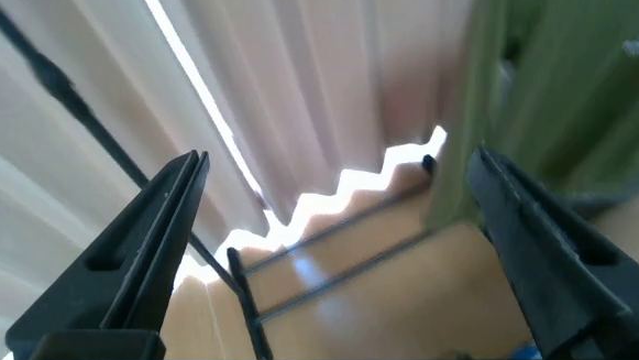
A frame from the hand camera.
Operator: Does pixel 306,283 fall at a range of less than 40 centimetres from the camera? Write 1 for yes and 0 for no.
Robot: 0
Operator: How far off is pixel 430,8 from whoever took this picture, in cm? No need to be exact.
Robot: 83 centimetres or so.
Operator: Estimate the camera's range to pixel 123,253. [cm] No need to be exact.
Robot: Approximately 10 centimetres.
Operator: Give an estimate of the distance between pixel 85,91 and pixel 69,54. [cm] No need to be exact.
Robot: Looks like 7 centimetres.
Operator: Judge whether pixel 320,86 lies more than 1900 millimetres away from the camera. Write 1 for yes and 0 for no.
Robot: 0
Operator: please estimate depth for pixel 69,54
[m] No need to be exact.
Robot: Depth: 0.59 metres.
